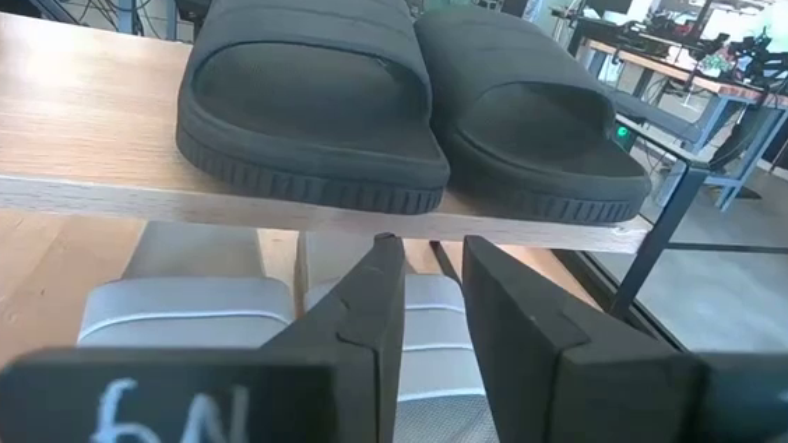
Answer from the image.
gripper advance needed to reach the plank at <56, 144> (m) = 0.049
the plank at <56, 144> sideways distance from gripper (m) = left 0.118
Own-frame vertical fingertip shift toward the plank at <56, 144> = up
